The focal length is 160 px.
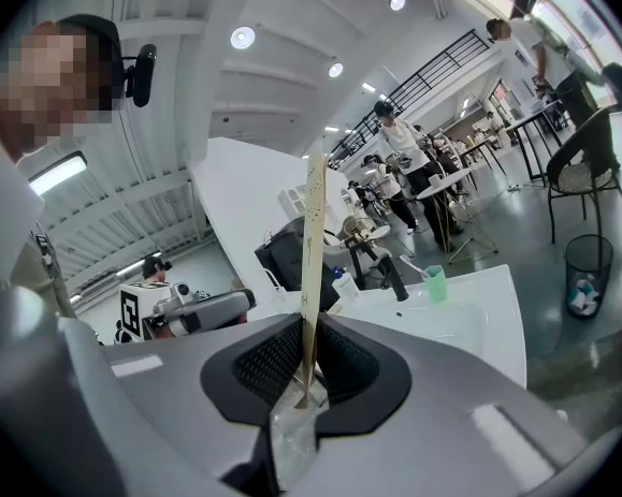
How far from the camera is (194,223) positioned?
10.303 feet

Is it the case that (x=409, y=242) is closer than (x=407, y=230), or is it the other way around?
(x=409, y=242)

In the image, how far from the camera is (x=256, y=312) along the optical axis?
146.6cm

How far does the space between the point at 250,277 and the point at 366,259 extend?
47.86 inches

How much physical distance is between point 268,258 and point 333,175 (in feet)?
11.245

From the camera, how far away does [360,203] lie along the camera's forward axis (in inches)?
148.05

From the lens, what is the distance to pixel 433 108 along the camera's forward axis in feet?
10.391

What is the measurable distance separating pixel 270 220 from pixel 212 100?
198.9cm

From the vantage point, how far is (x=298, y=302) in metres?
1.120

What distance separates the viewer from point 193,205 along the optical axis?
2.486 meters

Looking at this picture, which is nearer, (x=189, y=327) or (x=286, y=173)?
(x=189, y=327)

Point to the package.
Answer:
[313,267]

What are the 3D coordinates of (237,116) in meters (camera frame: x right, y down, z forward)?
(-2.377, -4.195, 4.011)

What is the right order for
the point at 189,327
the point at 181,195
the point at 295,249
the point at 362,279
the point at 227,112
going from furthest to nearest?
the point at 227,112 > the point at 181,195 > the point at 295,249 > the point at 362,279 > the point at 189,327

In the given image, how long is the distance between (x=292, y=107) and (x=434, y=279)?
22.583 feet

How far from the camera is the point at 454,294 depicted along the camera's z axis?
377 millimetres

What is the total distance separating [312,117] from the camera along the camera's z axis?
5418mm

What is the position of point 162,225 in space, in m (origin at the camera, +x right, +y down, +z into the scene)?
(-3.126, -0.420, 2.715)
